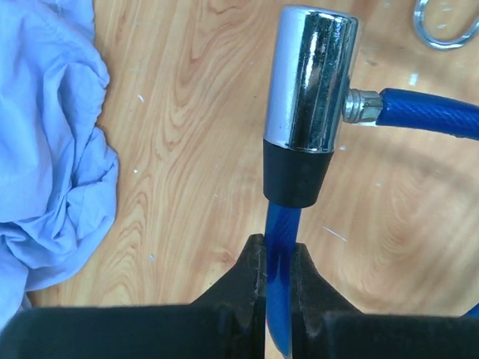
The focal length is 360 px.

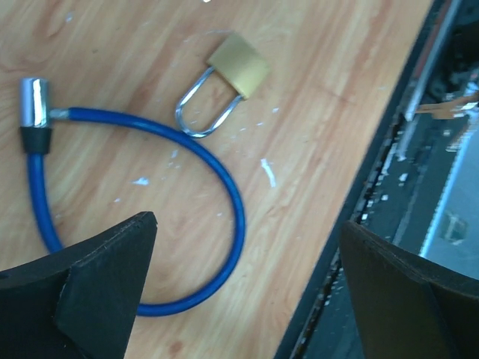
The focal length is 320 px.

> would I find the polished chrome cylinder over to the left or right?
left
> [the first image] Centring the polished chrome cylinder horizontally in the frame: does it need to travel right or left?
left
